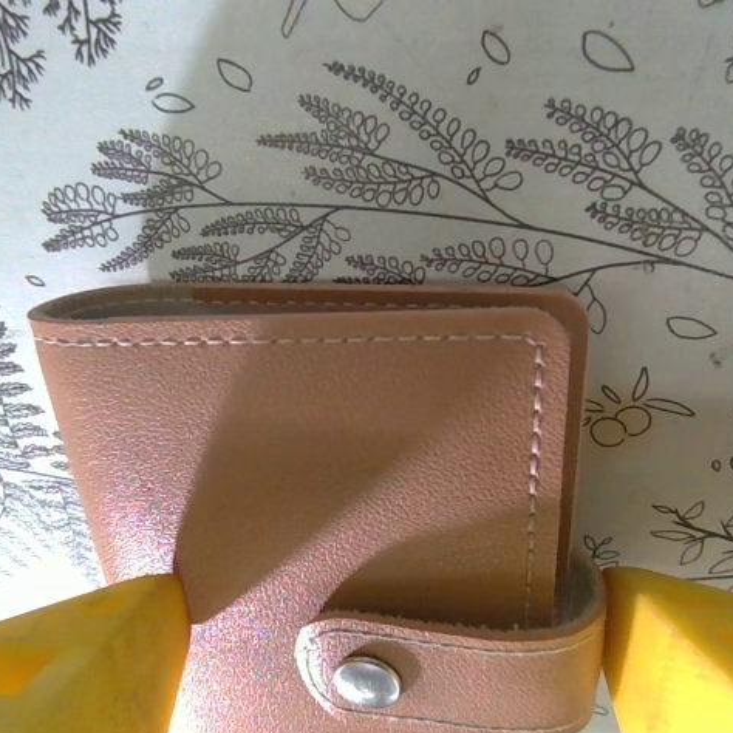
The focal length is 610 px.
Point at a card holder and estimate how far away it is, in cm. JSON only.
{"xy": [350, 494], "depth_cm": 8.1}
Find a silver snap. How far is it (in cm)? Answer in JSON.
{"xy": [367, 682], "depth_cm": 8.6}
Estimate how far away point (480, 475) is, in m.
0.077
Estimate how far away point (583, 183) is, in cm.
7.8
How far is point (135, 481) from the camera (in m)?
0.087
